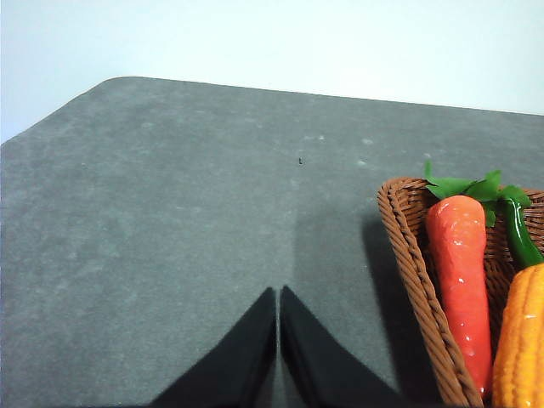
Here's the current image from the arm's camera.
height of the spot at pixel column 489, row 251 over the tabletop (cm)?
2.1 centimetres.
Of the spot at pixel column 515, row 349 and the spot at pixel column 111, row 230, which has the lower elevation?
The spot at pixel column 111, row 230.
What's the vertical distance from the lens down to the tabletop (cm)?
21.5 centimetres.
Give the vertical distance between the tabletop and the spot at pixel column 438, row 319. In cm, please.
6.1 centimetres.
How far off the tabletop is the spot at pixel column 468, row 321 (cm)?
4.0 centimetres.
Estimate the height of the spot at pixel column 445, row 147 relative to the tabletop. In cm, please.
0.0 centimetres.
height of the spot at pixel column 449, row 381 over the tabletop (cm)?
6.3 centimetres.
